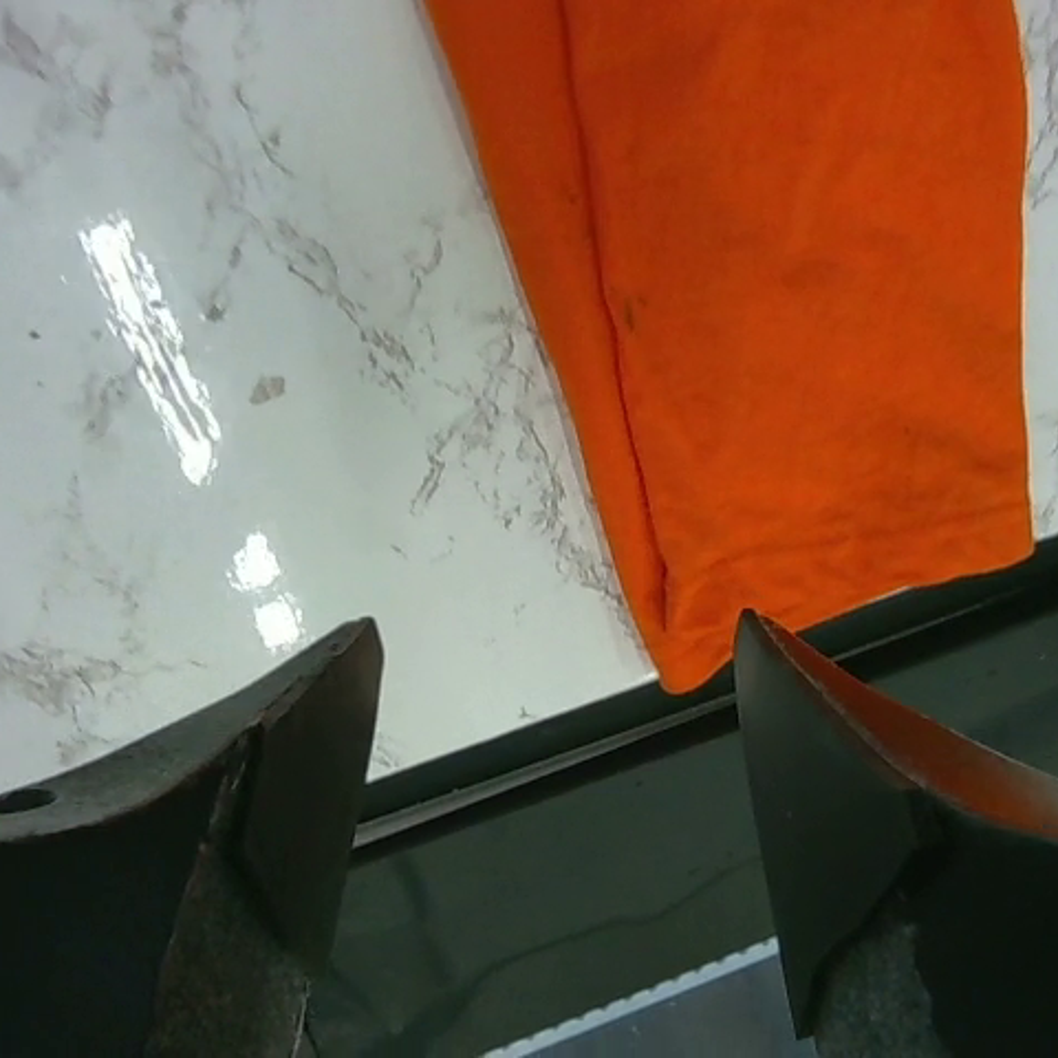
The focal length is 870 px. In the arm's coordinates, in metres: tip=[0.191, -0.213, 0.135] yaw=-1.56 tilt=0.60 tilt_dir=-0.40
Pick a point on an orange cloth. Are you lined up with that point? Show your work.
Orange cloth: pixel (761, 197)
Going straight down, the gripper lands at: (448, 462)
Gap right in the image ≈ 0.094 m
Gap up in the image ≈ 0.076 m
Image right, in the arm's axes = (cos(yaw), sin(yaw)) = (cos(-1.56), sin(-1.56)) = (0.011, -1.000)
Image up, in the arm's axes = (-sin(yaw), cos(yaw)) = (1.000, 0.011)
Move = gap right * image right + gap up * image up = 0.094 * (0.011, -1.000) + 0.076 * (1.000, 0.011) = (0.077, -0.093) m
New position = tip + move = (0.191, -0.213) + (0.077, -0.093) = (0.268, -0.306) m
Length of the move = sqrt(0.077^2 + (-0.093)^2) = 0.121 m
Lined up (within 0.02 m)? 0.121 >= 0.02, so no
